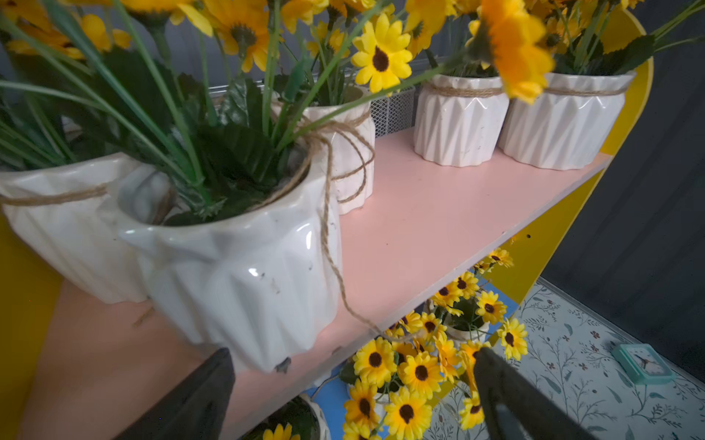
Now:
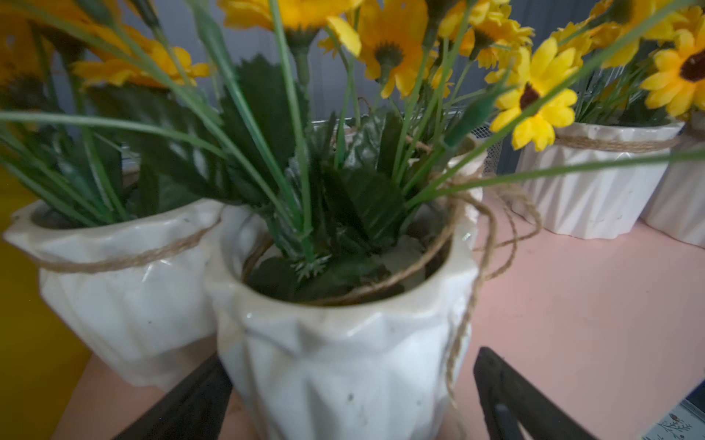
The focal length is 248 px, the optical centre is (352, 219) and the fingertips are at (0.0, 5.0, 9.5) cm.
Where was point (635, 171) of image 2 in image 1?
[482, 111]
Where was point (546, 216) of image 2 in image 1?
[434, 152]
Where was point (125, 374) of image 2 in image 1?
[100, 291]
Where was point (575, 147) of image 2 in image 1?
[446, 95]
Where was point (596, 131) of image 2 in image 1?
[457, 82]
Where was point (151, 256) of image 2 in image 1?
[107, 187]
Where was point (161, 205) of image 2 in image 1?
[107, 150]
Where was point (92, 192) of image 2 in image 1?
[44, 142]
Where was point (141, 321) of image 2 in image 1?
[107, 239]
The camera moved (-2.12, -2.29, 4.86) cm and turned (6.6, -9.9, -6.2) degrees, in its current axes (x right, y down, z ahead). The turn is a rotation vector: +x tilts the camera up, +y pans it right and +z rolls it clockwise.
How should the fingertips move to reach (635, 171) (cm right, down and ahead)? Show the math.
In image 1: (482, 111)
Lens distortion: small
With the camera's turn undone = (482, 111) rotated by (-6.6, 9.9, 6.2) degrees = (546, 151)
Parallax in x = 546 - 635 = -89 px
Pixels from centre = 546 - 352 = 194 px
Depth = (focal length * move right - pixels from centre * move ahead) / parallax = (248 * (-2.12) - 194 * 4.86) / (-89) = (-525.76 - 942.84) / (-89) = -1468.6 / (-89) = 16.5 cm
Right of the camera = (x - centre x) * depth / focal length = (635 - 352) * 16.5 / 248 = 18.8 cm
Down from the camera = (y - centre y) * depth / focal length = (171 - 219) * 16.5 / 248 = -3.2 cm
From the fingertips = (right, down, depth) - fingertips = (18.8, -3.2, 16.5) - (0.0, 5.0, 9.5) = (18.8, -8.2, 7.0) cm
Is that point where the fingertips would close? no
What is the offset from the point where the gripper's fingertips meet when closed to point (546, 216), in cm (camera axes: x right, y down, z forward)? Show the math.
In image 1: (434, 152)
Lens distortion: small
With the camera's turn undone = (434, 152) rotated by (-6.6, 9.9, 6.2) degrees = (488, 190)
Parallax in x = 488 - 546 = -58 px
Pixels from centre = 488 - 352 = 136 px
Depth = (focal length * move right - pixels from centre * move ahead) / parallax = (248 * (-2.12) - 136 * 4.86) / (-58) = (-525.76 - 660.96) / (-58) = -1186.72 / (-58) = 20.5 cm
Right of the camera = (x - centre x) * depth / focal length = (546 - 352) * 20.5 / 248 = 16.0 cm
Down from the camera = (y - centre y) * depth / focal length = (216 - 219) * 20.5 / 248 = -0.2 cm
From the fingertips = (right, down, depth) - fingertips = (16.0, -0.2, 20.5) - (0.0, 5.0, 9.5) = (16.0, -5.2, 11.0) cm
Is that point where the fingertips would close? no
